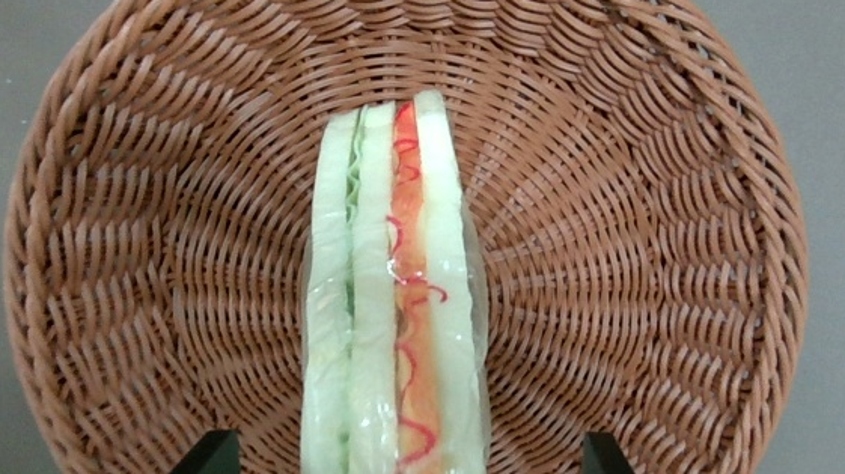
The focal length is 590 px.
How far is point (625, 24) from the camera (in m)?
0.20
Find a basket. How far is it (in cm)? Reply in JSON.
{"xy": [651, 249], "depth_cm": 25.3}
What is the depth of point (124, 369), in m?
0.24
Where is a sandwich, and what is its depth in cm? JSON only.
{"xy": [392, 339], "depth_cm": 16.2}
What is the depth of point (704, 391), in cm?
23.5
